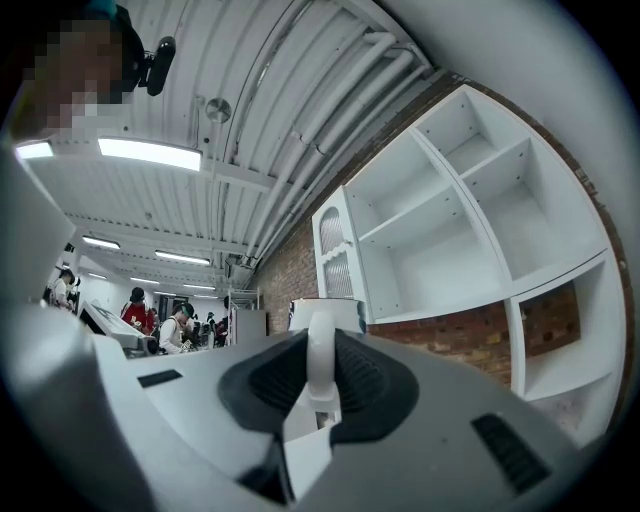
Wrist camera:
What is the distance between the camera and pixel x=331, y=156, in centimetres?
122.2 cm
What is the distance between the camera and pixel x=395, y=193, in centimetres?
73.9 cm
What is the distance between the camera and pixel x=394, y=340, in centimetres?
69.3 cm
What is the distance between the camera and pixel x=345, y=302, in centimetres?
12.0 cm
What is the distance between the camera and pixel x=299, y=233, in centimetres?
186.5 cm
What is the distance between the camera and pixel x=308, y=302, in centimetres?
12.3 cm
